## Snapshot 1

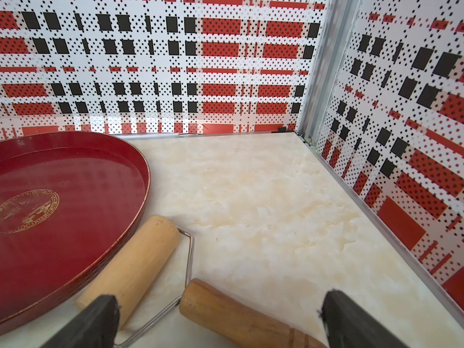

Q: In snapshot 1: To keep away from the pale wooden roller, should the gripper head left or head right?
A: right
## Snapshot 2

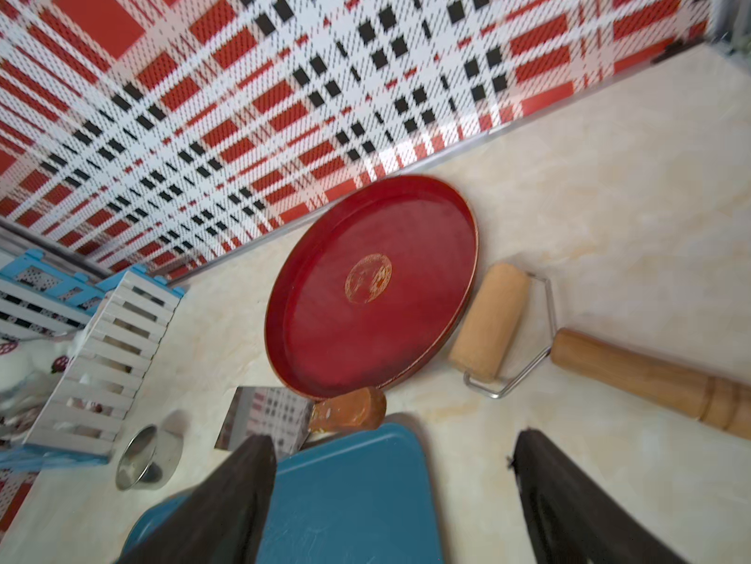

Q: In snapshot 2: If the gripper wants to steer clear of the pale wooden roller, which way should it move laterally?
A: left
